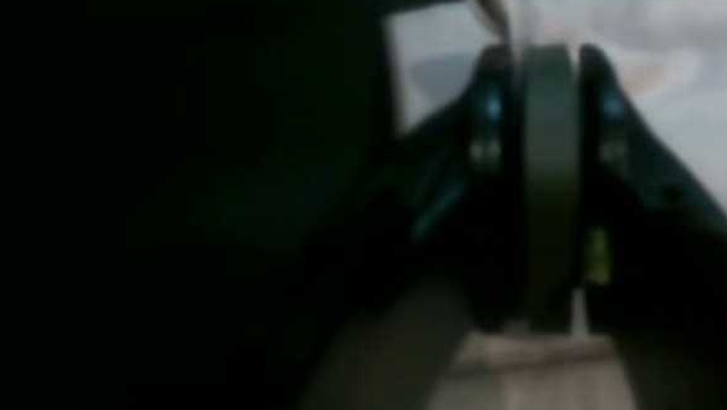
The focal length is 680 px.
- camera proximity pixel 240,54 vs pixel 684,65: pixel 684,65
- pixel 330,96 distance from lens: 0.183 meters
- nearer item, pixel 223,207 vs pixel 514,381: pixel 514,381
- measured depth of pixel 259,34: 0.186 meters
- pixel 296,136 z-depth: 0.187 meters
